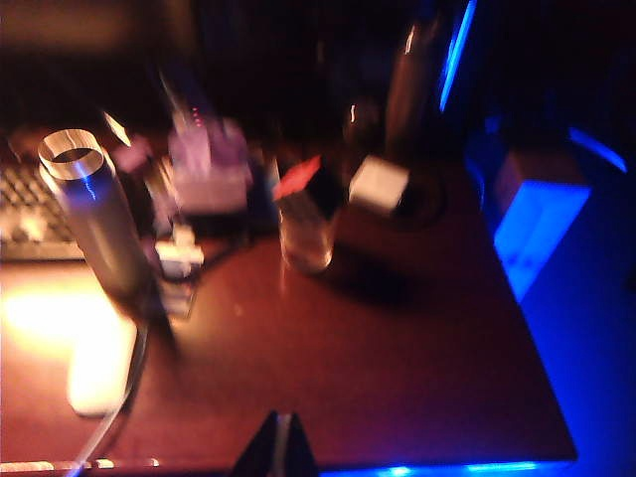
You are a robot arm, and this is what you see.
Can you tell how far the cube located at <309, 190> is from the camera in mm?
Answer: It's 533mm away.
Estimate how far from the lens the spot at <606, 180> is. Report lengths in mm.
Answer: Looks like 2090mm.
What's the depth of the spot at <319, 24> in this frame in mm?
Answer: 901mm.
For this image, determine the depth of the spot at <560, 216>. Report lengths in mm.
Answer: 788mm from the camera.
